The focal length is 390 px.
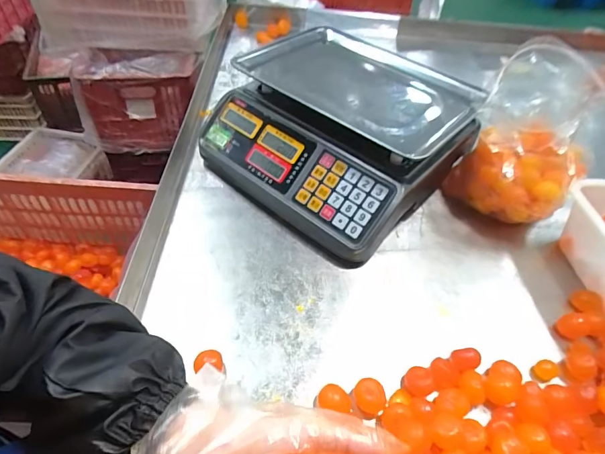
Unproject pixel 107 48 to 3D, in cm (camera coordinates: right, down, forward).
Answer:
(-58.1, -53.2, 116.2)

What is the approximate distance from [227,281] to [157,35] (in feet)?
3.269

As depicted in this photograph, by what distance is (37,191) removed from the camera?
75.4cm

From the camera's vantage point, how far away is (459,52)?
1.029 metres

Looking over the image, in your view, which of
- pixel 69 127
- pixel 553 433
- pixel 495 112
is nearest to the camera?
pixel 553 433

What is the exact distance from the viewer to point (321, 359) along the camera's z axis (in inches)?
17.02

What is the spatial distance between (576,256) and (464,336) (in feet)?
0.704

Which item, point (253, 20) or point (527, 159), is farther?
point (253, 20)

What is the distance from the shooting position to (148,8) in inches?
44.23

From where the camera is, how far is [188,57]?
1.193m

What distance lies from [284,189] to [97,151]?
4.516ft

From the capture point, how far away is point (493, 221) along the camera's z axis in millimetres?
601

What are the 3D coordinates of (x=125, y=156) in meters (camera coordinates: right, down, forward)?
(-0.579, -0.231, 1.272)

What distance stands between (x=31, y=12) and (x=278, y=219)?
2.019 m

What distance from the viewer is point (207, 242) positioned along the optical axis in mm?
537

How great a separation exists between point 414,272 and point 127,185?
1.827 ft

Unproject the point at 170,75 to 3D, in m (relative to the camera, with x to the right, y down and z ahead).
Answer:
(-0.371, -0.426, 1.097)

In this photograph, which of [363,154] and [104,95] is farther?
[104,95]

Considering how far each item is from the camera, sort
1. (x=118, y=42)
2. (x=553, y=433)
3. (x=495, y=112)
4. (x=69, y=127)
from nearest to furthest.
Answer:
(x=553, y=433), (x=495, y=112), (x=118, y=42), (x=69, y=127)

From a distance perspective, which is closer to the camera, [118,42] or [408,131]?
[408,131]

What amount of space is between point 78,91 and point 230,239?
2.835 ft

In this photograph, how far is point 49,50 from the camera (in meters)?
1.178

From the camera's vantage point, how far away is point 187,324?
45.1 centimetres
